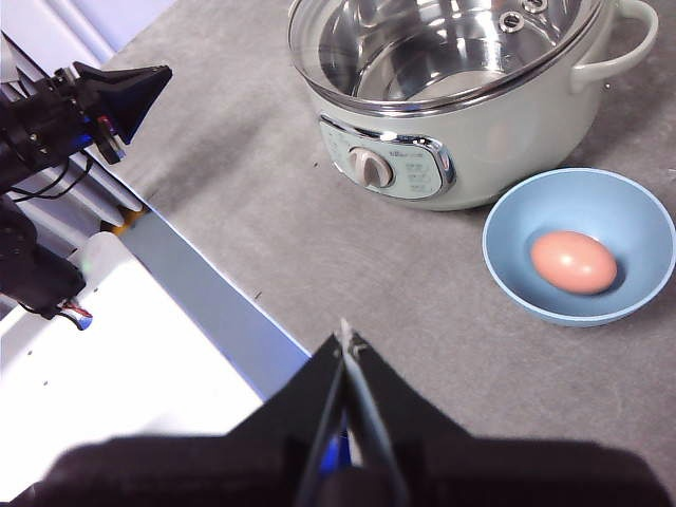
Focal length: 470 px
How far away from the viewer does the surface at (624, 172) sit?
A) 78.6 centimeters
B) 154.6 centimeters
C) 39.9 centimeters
C

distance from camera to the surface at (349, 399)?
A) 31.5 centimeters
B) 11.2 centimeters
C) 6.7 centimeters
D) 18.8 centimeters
B

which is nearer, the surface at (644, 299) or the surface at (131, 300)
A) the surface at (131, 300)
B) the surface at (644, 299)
B

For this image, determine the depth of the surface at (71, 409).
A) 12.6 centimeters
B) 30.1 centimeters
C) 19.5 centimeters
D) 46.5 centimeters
D

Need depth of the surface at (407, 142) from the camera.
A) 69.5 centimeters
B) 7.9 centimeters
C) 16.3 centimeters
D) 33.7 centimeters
D

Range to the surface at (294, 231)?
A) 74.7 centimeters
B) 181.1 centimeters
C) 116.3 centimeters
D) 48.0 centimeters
D

